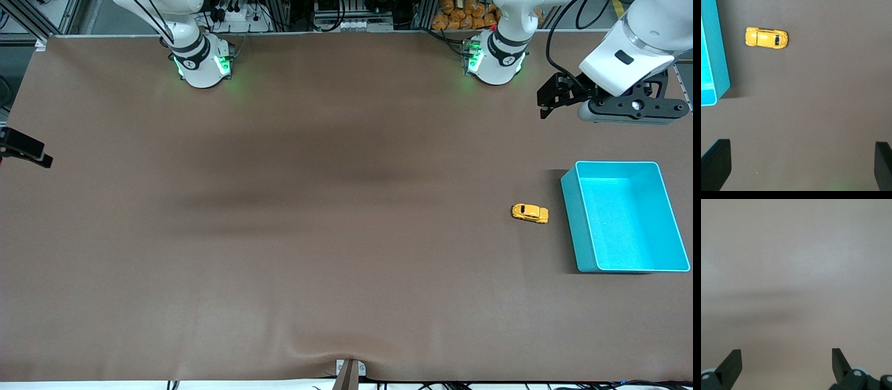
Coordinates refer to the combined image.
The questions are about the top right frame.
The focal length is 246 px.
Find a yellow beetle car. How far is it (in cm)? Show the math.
Pixel: (767, 37)
Edge pixels: (744, 35), (788, 40)
Apparent size = √((788 - 744)² + (40 - 35)²) = 44 px
Real size ≈ 10.8 cm
Depth = focal length · real size / apparent size = 246 · 10.8 / 44 = 60.4 cm
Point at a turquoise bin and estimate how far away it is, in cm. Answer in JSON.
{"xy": [720, 60], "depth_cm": 59.1}
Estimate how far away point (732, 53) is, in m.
0.637
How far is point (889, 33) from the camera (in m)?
0.604
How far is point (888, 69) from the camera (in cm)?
62.2
